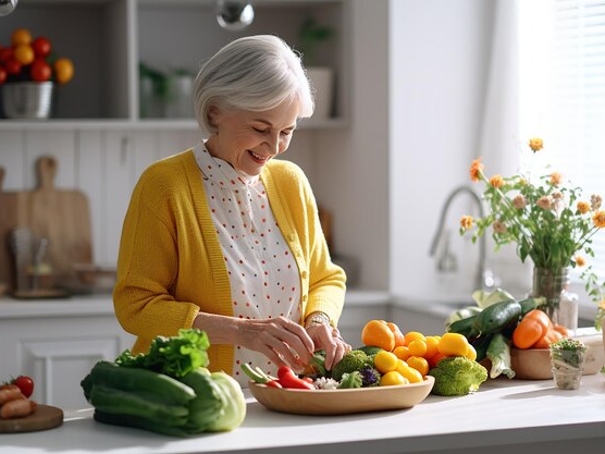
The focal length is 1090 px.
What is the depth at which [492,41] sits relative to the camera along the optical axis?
413cm

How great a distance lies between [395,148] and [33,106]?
4.40ft

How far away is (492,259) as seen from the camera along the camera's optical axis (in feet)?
13.7

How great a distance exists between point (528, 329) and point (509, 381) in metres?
0.13

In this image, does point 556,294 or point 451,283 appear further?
point 451,283

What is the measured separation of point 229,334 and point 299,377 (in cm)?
18

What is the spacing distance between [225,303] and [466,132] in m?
1.94

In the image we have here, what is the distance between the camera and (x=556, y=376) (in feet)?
7.76

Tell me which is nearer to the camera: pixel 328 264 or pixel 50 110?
pixel 328 264

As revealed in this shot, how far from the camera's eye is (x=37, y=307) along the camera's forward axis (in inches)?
148

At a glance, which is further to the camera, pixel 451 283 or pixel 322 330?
pixel 451 283

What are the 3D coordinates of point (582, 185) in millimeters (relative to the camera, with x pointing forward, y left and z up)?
(3710, -952, 141)

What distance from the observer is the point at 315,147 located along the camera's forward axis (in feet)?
15.1

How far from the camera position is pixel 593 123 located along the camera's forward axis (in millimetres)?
3649

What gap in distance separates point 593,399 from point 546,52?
75.6 inches

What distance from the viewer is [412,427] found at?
1.96 metres

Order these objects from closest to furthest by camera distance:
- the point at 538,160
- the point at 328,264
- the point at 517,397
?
the point at 517,397
the point at 328,264
the point at 538,160

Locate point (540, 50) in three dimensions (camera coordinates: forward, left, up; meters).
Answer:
(3.91, -0.85, 0.63)

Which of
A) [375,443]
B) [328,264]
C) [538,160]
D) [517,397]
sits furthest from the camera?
[538,160]

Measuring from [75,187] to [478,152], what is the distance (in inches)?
62.5

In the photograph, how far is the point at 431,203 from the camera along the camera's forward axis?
13.5ft

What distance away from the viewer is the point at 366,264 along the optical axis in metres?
4.23

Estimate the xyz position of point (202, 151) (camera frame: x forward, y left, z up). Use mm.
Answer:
(2509, 229, 173)
